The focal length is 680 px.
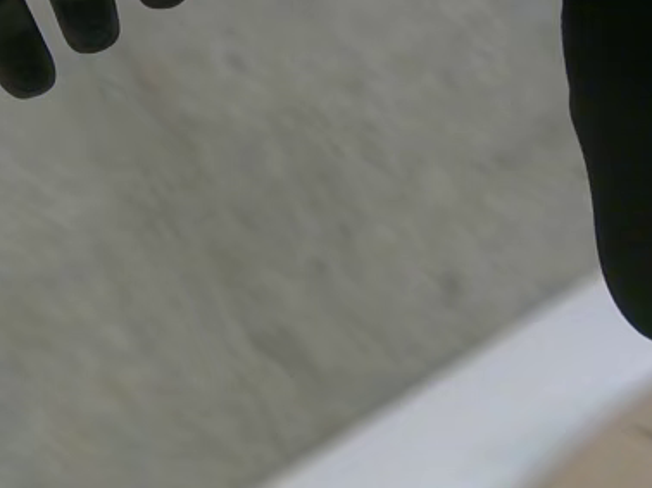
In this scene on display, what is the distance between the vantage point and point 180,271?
58.2cm

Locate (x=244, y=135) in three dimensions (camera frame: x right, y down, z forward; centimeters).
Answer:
(-7.4, -9.8, 60.8)

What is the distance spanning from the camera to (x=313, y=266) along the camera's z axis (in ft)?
2.051

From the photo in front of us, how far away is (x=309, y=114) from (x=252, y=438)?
0.982ft

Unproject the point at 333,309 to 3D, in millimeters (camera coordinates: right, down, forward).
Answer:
(6, 61, 630)

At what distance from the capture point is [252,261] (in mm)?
605

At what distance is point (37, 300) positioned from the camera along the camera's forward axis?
0.539 metres

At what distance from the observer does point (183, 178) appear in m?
0.586

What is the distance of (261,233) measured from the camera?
1.998 ft

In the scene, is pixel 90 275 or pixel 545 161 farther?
pixel 545 161

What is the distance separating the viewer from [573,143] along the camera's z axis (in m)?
0.738

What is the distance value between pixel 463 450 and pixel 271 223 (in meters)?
0.253

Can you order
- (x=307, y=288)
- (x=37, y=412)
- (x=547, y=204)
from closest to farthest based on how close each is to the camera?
(x=37, y=412) < (x=307, y=288) < (x=547, y=204)

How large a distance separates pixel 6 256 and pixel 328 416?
1.027ft

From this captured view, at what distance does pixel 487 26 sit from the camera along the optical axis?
70.6cm

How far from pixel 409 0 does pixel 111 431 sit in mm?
491

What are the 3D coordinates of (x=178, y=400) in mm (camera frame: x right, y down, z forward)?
(-127, 135, 576)

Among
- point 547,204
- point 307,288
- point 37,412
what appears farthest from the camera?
point 547,204

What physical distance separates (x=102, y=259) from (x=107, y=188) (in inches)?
2.36

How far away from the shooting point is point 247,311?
601 mm

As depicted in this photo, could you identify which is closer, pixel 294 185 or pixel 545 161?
pixel 294 185

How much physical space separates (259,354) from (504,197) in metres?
0.299

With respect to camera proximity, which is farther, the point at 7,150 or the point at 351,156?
the point at 351,156
